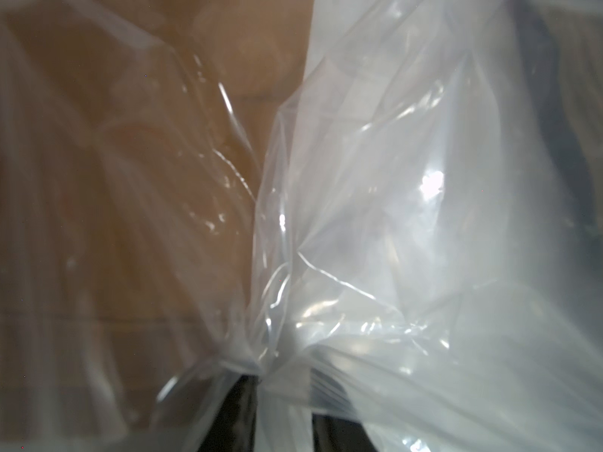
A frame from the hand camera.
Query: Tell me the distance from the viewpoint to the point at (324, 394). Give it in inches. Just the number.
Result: 2.9
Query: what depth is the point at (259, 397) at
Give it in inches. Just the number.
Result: 3.8
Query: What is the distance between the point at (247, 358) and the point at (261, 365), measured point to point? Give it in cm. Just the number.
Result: 0.6
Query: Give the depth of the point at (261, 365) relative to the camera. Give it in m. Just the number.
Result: 0.101
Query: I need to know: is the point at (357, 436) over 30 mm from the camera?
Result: Yes
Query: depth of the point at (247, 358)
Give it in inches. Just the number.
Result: 4.0
